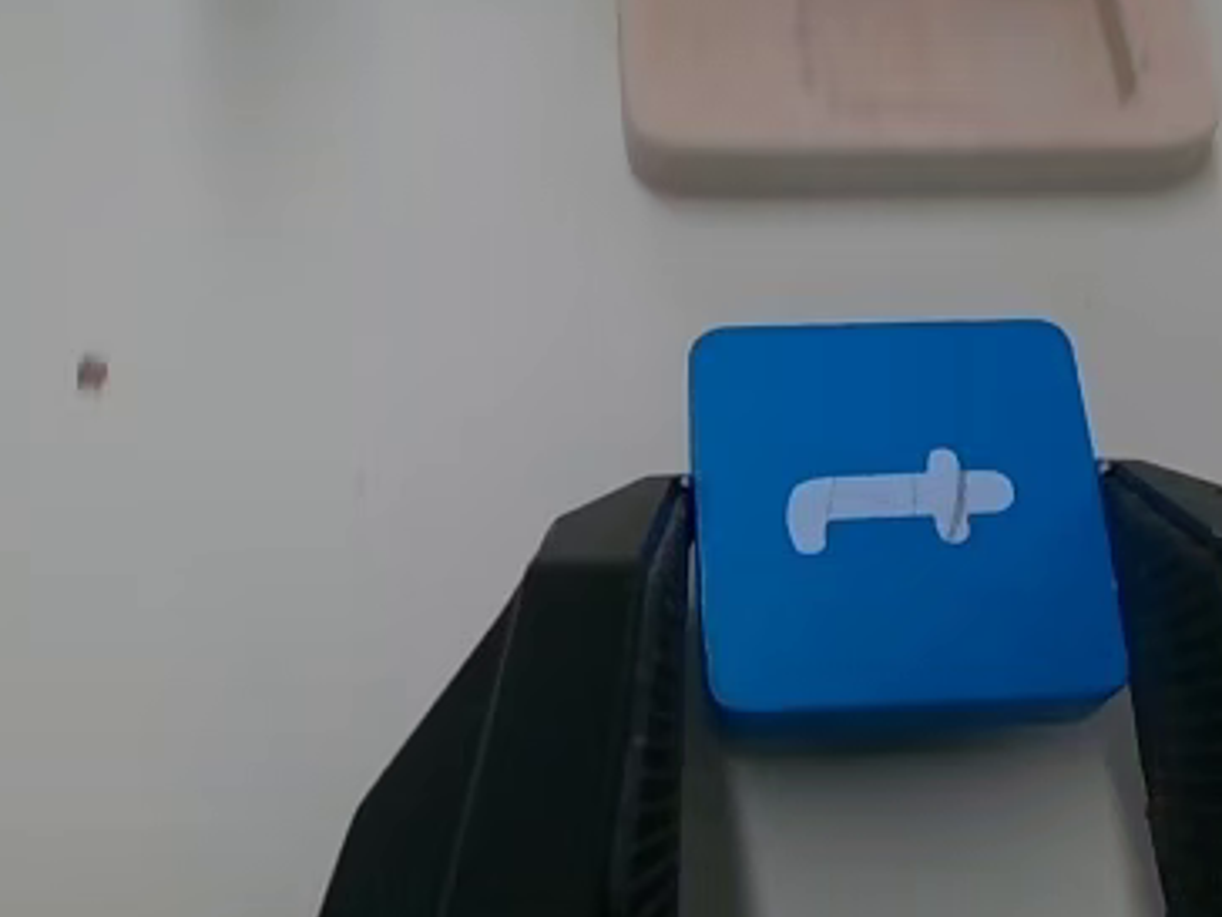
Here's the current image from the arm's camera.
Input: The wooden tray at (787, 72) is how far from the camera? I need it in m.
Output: Approximately 0.139 m
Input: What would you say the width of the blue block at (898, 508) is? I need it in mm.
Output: Approximately 30 mm
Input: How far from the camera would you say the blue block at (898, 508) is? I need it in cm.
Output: Approximately 9.6 cm
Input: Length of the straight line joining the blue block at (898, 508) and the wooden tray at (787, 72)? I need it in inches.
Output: Approximately 2.4 in
